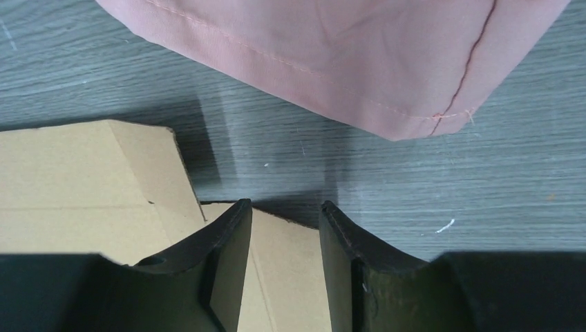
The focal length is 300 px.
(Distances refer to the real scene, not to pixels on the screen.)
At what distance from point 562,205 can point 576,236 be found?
2.0 cm

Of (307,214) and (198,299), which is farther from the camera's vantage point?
(307,214)

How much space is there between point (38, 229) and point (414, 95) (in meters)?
0.283

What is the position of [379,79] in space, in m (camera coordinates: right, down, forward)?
(0.035, -0.035, 0.114)

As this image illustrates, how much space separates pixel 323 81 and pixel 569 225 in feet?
0.460

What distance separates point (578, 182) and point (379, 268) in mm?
134

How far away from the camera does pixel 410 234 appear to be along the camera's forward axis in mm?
167

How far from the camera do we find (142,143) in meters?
0.166

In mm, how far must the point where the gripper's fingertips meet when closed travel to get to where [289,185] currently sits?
21

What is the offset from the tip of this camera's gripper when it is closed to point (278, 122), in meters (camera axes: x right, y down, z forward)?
(-0.002, -0.042, 0.003)

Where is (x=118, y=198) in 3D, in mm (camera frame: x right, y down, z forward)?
(-114, 19, 199)

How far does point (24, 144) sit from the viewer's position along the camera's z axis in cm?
19.4

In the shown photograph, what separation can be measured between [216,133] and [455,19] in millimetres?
119

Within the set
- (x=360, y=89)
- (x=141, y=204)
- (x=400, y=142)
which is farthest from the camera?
(x=141, y=204)

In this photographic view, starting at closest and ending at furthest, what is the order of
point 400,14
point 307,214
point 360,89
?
point 400,14 → point 360,89 → point 307,214

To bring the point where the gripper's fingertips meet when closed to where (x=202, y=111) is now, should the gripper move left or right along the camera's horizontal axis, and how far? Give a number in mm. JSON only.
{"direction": "left", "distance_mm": 43}

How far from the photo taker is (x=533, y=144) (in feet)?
0.432

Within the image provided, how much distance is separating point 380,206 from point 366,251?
0.279 ft

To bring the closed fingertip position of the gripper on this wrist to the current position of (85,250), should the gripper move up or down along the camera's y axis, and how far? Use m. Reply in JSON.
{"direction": "down", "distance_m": 0.045}

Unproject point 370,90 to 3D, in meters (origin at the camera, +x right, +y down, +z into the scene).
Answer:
(0.033, -0.032, 0.119)

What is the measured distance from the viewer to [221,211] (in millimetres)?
186

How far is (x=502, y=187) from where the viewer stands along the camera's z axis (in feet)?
0.471

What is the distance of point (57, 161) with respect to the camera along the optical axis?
0.640 feet

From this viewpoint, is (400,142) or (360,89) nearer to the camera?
(360,89)

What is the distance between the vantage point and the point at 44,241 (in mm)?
238

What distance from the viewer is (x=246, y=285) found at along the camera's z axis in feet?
0.700

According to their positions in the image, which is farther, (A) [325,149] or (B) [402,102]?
(A) [325,149]
